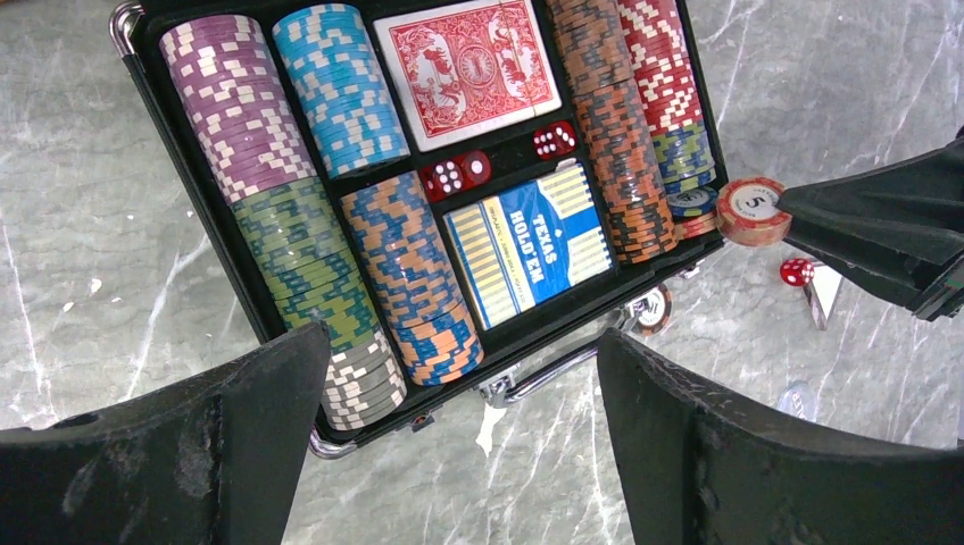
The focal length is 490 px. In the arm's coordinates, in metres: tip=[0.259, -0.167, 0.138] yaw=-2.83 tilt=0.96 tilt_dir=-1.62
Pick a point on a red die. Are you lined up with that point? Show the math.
Red die: at (798, 267)
Spot straight below the gripper: (380, 309)
Error right in the picture ≈ 0.347 m
Error up in the picture ≈ 0.023 m
Picture right, in the arm's axes = (cos(yaw), sin(yaw)) = (cos(-2.83), sin(-2.83)) = (-0.952, -0.307)
Picture up, in the arm's axes = (-sin(yaw), cos(yaw)) = (0.307, -0.952)
Move = error right * picture right + error up * picture up = 0.347 * (-0.952, -0.307) + 0.023 * (0.307, -0.952) = (-0.323, -0.128) m
Goal = tip + move = (0.259, -0.167) + (-0.323, -0.128) = (-0.064, -0.295) m
Distance to move = sqrt((-0.323)^2 + (-0.128)^2) = 0.347 m
Lined up (within 0.02 m)? 0.347 >= 0.02, so no
